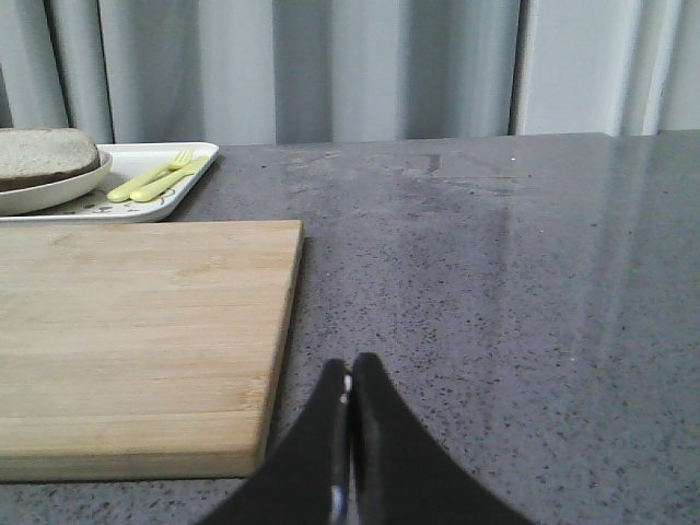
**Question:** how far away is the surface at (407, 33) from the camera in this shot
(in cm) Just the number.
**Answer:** 71.8

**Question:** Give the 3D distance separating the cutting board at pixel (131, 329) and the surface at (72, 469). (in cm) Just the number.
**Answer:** 8.5

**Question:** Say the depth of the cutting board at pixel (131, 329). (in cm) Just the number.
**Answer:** 28.3

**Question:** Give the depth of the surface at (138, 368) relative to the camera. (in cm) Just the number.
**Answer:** 25.3

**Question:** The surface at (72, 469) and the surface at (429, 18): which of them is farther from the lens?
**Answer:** surface at (429, 18)

